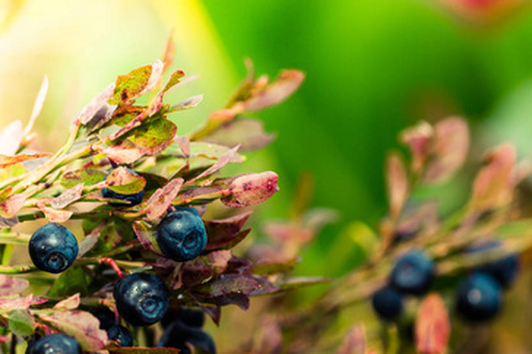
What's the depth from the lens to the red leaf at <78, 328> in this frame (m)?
0.139
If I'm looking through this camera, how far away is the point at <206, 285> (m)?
0.152
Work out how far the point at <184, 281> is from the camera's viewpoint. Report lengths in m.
0.151
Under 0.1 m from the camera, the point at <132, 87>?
no
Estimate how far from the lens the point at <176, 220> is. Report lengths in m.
0.143
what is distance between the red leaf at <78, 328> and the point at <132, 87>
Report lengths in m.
0.037
